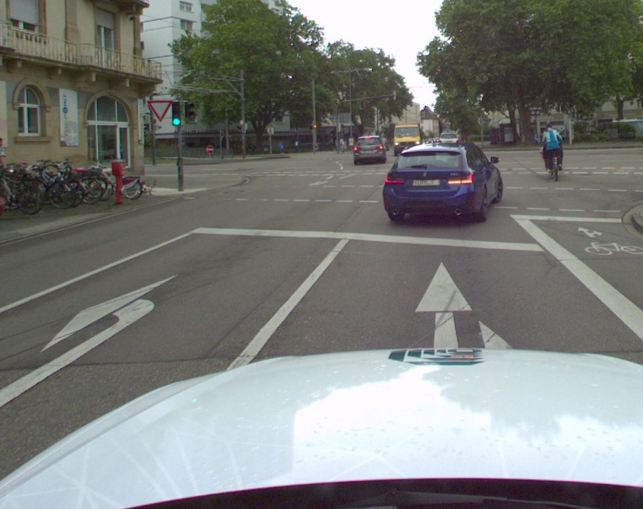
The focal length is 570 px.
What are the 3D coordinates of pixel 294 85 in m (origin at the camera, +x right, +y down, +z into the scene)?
(-3.22, -21.17, 72.11)

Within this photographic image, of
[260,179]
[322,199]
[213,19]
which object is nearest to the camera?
[322,199]

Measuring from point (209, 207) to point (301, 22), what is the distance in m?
66.0

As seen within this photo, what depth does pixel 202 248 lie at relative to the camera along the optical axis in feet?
30.5

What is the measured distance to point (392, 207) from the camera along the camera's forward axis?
9.85m

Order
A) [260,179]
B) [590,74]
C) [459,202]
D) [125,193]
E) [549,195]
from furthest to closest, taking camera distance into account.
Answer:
[590,74] → [260,179] → [125,193] → [549,195] → [459,202]

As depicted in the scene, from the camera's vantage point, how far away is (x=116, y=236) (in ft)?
37.3

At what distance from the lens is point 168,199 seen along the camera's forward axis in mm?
17939

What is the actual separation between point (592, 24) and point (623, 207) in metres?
46.8

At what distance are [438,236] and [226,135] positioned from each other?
73556mm

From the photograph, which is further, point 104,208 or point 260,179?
point 260,179

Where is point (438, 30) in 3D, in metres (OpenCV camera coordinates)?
(14.31, -26.61, 64.81)

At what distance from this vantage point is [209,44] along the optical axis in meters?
76.2

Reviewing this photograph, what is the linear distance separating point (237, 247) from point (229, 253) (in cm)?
61

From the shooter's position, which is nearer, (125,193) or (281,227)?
(281,227)

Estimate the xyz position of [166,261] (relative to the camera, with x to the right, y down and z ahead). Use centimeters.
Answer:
(-201, 4, 845)

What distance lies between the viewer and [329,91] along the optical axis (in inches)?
2880

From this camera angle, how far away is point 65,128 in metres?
24.0

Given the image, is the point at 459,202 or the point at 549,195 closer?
the point at 459,202

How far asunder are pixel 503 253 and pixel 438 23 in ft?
170

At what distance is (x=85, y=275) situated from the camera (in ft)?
26.4

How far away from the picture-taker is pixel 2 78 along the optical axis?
20.7m

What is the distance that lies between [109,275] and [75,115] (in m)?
19.0
